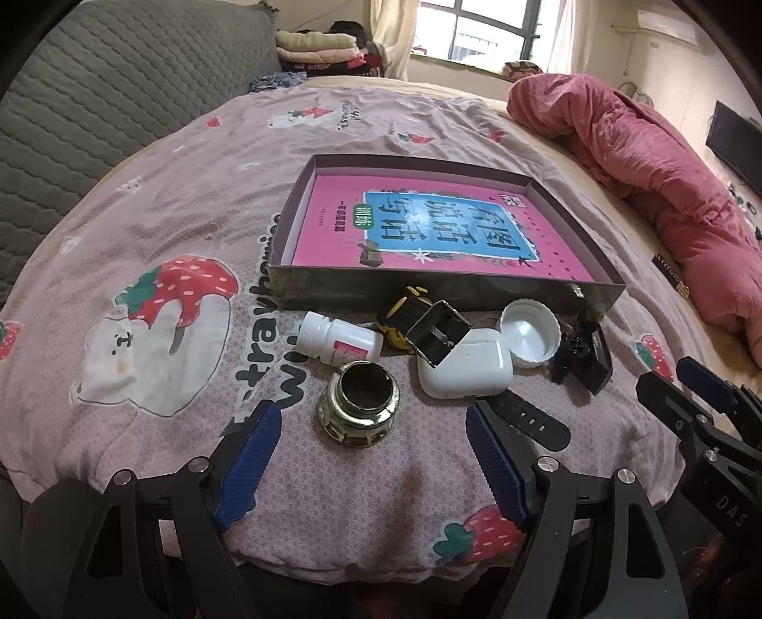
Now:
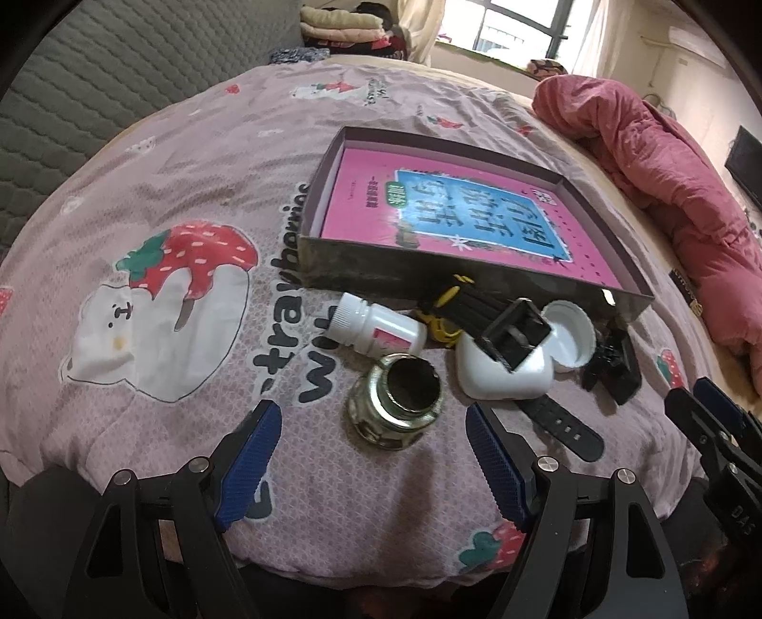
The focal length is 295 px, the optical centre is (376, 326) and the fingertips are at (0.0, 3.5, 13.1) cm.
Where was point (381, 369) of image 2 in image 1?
[339, 375]
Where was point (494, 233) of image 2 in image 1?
[457, 242]
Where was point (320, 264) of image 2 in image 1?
[289, 288]
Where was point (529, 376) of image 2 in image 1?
[486, 373]
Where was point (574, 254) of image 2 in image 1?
[542, 253]
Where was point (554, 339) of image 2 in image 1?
[518, 337]
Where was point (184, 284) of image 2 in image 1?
[175, 314]
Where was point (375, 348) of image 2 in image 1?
[336, 358]
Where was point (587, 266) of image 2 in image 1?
[555, 263]
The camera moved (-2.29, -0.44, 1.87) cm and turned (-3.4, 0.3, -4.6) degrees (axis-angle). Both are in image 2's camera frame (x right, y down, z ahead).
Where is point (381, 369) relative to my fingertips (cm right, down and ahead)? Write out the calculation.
In image 1: (339, 375)
Lens distortion: small
Without the rotation = (339, 375) rotated by (3.4, -0.3, 4.6) degrees = (335, 354)
Disparity in x = 335 - 381 = -46 px
Pixels from centre = 335 - 376 = -41 px
Depth = (focal length × move right - pixels from centre × move ahead) / disparity = (295 × (-2.29) - (-41) × 1.87) / (-46) = (-675.55 - (-76.67)) / (-46) = -598.88 / (-46) = 13.0 cm
Right of the camera = (x - centre x) × depth / focal length = (381 - 376) × 13.0 / 295 = 0.2 cm
Down from the camera = (y - centre y) × depth / focal length = (369 - 326) × 13.0 / 295 = 1.9 cm
From the fingertips = (right, down, depth) - fingertips = (0.2, 1.9, 13.0) - (0.0, 3.5, 13.1) = (0.2, -1.6, -0.1) cm
Would closing now pinch that exact spot? maybe
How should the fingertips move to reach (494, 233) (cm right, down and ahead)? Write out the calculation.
In image 1: (457, 242)
Lens distortion: too large to triangulate
Estimated depth ≈ 23.2 cm
Right of the camera ≈ 10.3 cm
Down from the camera ≈ -8.1 cm
From the fingertips = (right, down, depth) - fingertips = (10.3, -8.1, 23.2) - (0.0, 3.5, 13.1) = (10.3, -11.6, 10.1) cm
Would closing now pinch that exact spot? no
